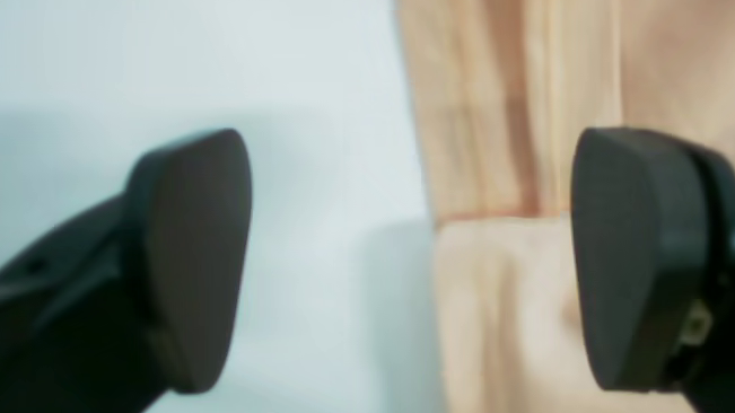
Is the surface at (628, 53) less than 4 inches from the camera? Write 1 for yes and 0 for no. Answer: 0
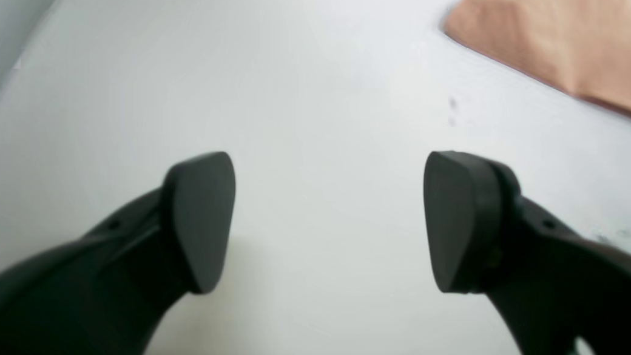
Is the surface at (525, 317) less than 4 inches from the camera? Write 1 for yes and 0 for no. Answer: 1
